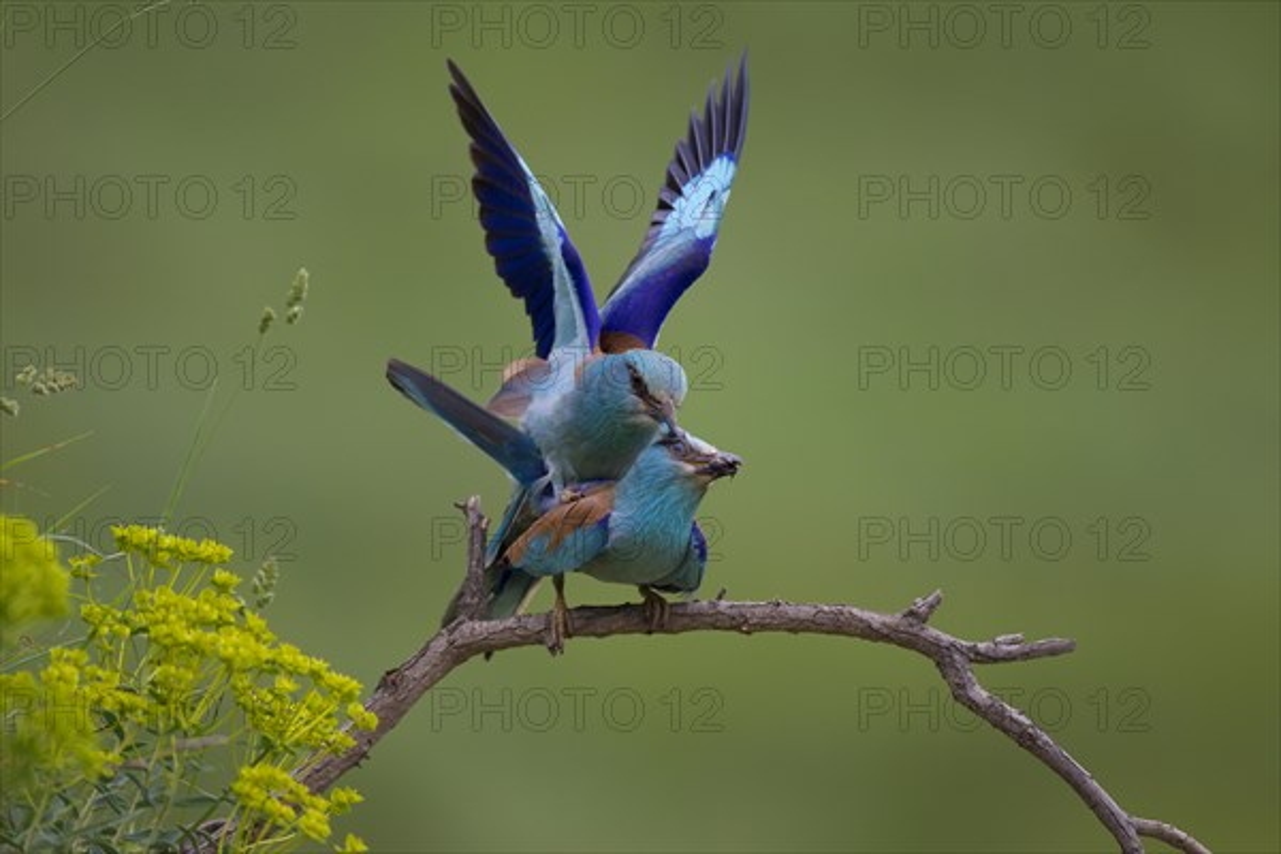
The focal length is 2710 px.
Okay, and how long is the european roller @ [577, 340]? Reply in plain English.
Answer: Probably 0.29 m.
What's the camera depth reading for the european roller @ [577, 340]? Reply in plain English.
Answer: About 1.71 m.
